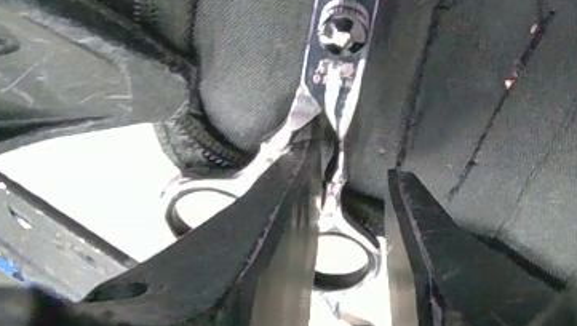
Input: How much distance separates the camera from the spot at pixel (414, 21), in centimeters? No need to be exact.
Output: 14
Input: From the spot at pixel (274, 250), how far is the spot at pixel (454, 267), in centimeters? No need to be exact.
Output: 3
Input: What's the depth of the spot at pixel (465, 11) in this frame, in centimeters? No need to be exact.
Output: 13
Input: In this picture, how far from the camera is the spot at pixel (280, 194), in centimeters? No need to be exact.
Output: 13
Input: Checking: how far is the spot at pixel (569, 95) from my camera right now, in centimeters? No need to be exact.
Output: 14
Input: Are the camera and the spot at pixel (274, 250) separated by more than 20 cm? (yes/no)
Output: no
